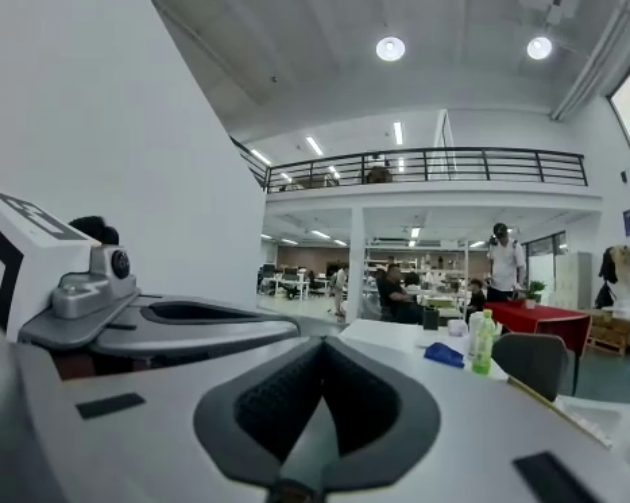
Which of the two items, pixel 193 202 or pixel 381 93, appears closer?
pixel 193 202

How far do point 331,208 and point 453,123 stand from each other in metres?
3.541

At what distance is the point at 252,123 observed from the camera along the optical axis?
530.3 cm

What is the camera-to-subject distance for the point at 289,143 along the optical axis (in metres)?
6.655

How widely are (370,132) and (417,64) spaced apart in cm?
270.5

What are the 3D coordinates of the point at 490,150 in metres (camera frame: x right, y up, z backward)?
(3.465, 1.958, -2.937)

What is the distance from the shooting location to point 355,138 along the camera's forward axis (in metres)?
6.092

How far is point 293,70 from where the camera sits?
3.885 metres

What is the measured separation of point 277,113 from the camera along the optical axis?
4905 millimetres

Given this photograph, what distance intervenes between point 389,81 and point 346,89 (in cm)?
104.5

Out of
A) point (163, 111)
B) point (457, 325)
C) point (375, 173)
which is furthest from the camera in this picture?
point (375, 173)

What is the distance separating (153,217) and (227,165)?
1.038m

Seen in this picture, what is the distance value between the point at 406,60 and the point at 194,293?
5.616m

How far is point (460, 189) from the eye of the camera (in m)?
3.019

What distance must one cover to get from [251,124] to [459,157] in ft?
18.336

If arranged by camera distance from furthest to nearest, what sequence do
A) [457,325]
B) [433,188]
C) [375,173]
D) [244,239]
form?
[375,173] > [433,188] > [244,239] > [457,325]

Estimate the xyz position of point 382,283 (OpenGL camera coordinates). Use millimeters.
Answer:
(968, -475, -2831)

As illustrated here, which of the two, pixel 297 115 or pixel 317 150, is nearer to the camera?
pixel 297 115

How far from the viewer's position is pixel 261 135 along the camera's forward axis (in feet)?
17.524

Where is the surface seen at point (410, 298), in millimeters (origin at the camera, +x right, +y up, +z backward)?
(1347, -683, -2685)

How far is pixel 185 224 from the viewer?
1623 mm

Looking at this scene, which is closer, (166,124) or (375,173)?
(166,124)

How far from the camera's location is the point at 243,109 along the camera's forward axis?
513.3 cm
